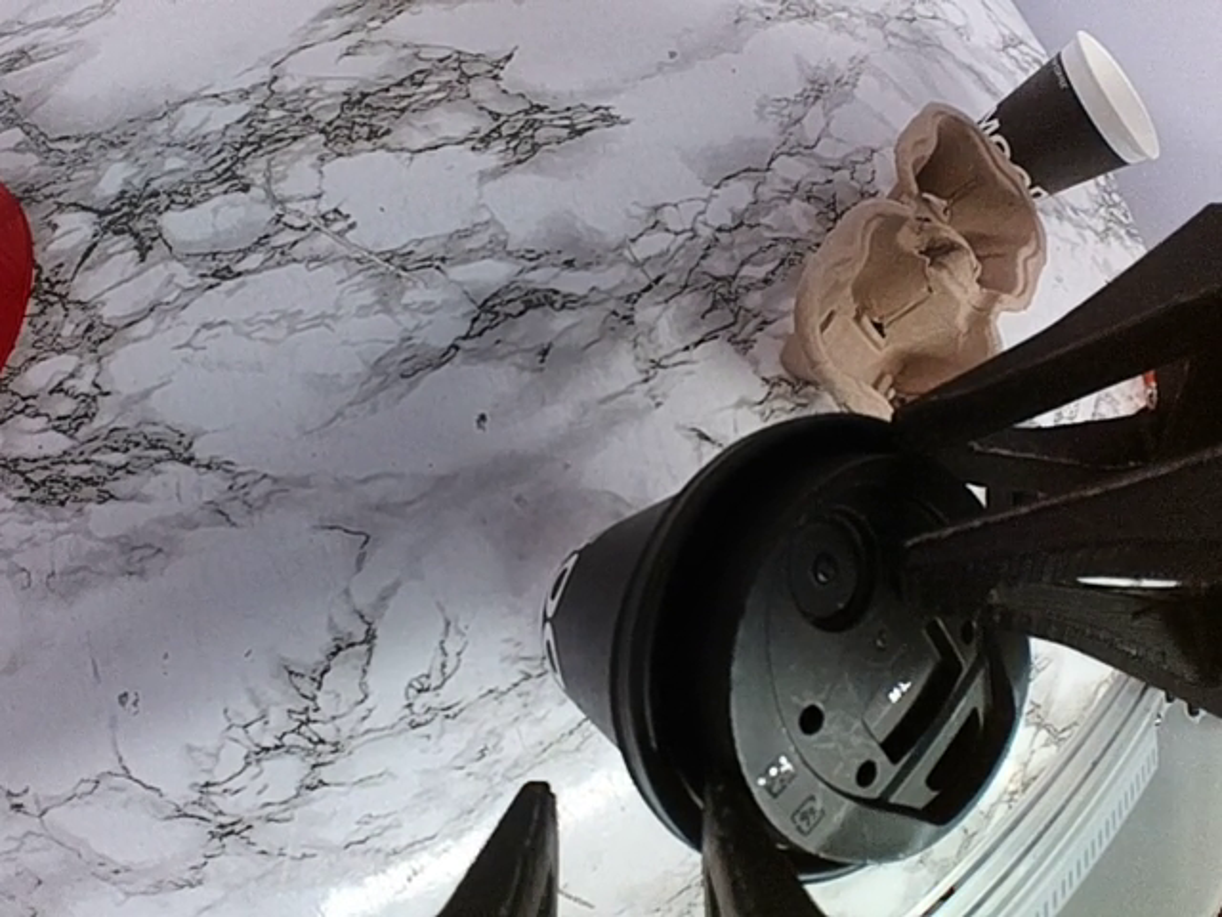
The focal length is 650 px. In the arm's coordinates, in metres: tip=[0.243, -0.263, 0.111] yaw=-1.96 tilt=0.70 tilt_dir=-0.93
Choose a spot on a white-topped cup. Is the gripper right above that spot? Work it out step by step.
White-topped cup: pixel (1077, 115)
Spot straight below the gripper: (628, 806)
Error right in the image ≈ 0.287 m
Error up in the image ≈ 0.270 m
Image right, in the arm's axes = (cos(yaw), sin(yaw)) = (cos(-1.96), sin(-1.96)) = (-0.379, -0.925)
Image up, in the arm's axes = (-sin(yaw), cos(yaw)) = (0.925, -0.379)
Move = error right · image right + error up · image up = 0.287 · (-0.379, -0.925) + 0.270 · (0.925, -0.379) = (0.141, -0.368) m
New position = tip + move = (0.243, -0.263) + (0.141, -0.368) = (0.384, -0.631) m
Distance to move = √(0.141² + (-0.368)²) = 0.394 m
Lined up (within 0.02 m)? 0.394 ≥ 0.02, so no
